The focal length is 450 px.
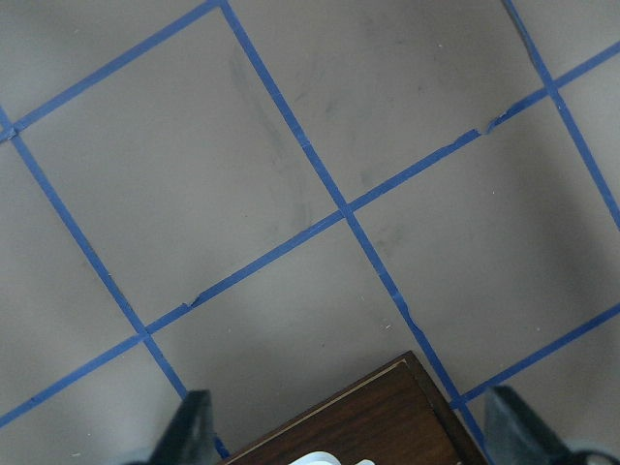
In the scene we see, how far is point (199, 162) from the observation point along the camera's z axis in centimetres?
44.8

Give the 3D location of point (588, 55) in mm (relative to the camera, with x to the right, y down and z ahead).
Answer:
(273, -174, 445)

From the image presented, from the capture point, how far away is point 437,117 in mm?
448

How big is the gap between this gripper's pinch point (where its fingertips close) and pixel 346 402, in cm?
30.9

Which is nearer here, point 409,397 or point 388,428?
point 388,428

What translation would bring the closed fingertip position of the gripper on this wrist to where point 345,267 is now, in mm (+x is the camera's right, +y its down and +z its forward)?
(20, -21, 303)

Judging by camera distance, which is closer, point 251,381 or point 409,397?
point 409,397

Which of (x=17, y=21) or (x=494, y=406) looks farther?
(x=17, y=21)

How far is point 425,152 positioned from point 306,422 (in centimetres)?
29.9

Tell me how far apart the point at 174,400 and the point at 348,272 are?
0.23m

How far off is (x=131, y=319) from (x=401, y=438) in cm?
29.2

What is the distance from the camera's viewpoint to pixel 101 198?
1.475ft

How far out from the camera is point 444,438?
31.0cm

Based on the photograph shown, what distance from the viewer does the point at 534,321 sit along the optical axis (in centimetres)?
47.3

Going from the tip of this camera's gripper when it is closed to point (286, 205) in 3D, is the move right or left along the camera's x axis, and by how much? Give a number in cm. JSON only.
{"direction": "left", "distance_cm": 4.1}

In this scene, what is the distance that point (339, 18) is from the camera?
0.44 metres

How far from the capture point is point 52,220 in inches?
17.74

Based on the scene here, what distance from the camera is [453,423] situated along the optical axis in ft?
1.05

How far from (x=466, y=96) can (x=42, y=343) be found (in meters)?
0.50

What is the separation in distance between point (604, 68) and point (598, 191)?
0.12 metres

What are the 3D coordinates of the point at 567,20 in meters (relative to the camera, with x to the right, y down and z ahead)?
(0.249, -0.207, 0.441)

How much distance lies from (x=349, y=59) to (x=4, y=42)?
13.23 inches

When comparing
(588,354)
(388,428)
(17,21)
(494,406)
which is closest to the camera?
(494,406)

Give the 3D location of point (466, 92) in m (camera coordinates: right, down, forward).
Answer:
(0.150, -0.137, 0.446)

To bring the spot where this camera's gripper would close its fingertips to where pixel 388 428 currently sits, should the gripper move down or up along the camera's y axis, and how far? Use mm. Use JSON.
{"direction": "down", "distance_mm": 101}

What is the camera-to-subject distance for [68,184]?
0.45 m

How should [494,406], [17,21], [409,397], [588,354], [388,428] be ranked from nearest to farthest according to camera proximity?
1. [494,406]
2. [388,428]
3. [409,397]
4. [17,21]
5. [588,354]
